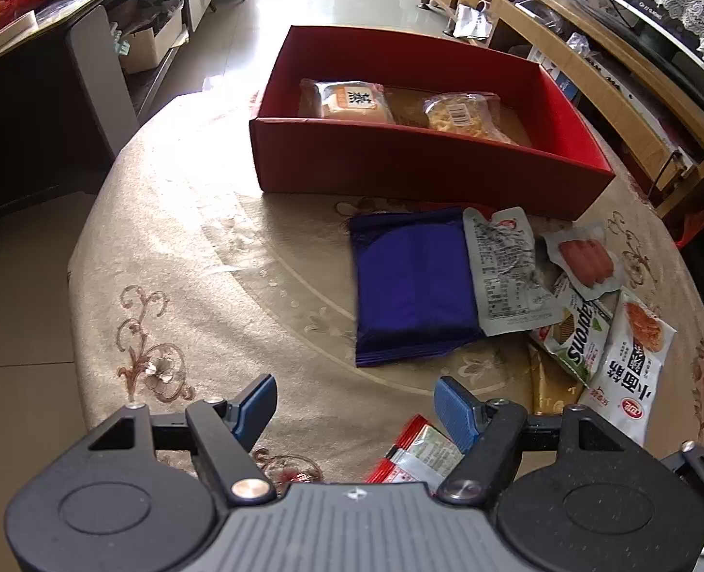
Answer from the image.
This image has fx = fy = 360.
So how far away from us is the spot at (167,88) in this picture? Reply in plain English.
Somewhere near 0.740 m.
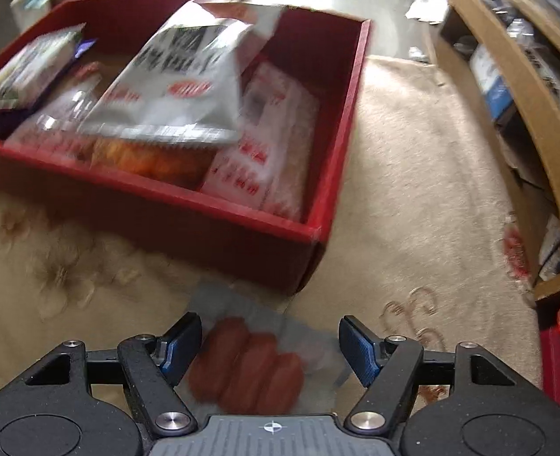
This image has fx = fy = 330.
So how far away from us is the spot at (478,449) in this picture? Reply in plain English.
Somewhere near 0.041 m.
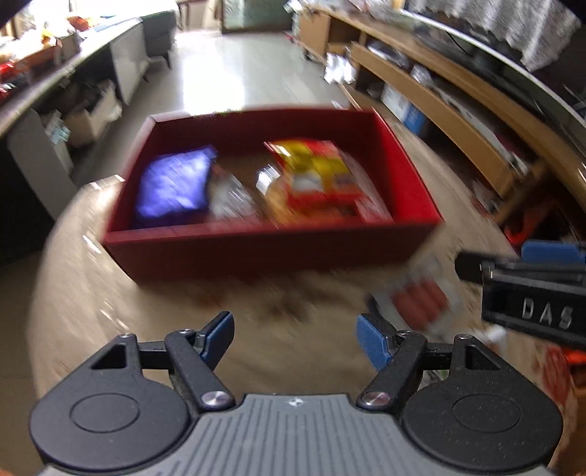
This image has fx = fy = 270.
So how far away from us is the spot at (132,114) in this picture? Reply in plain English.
Somewhere near 0.854 m.
